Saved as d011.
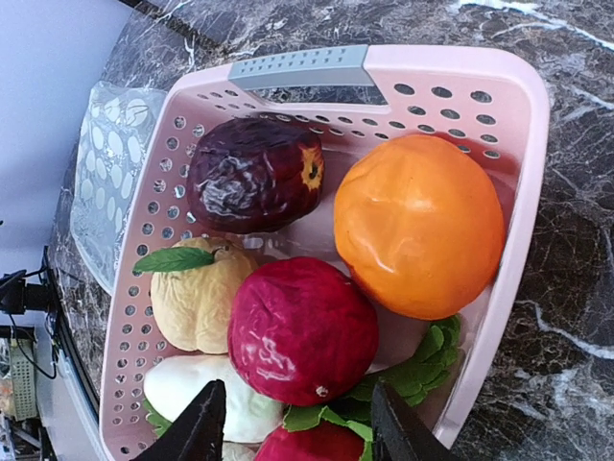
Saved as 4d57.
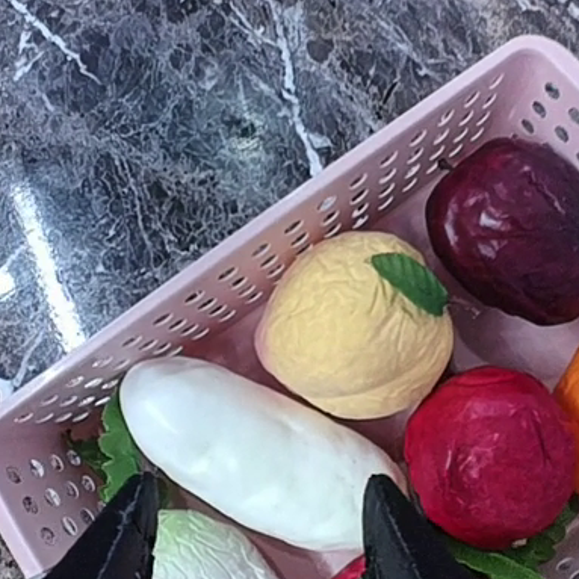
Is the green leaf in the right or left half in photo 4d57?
Right.
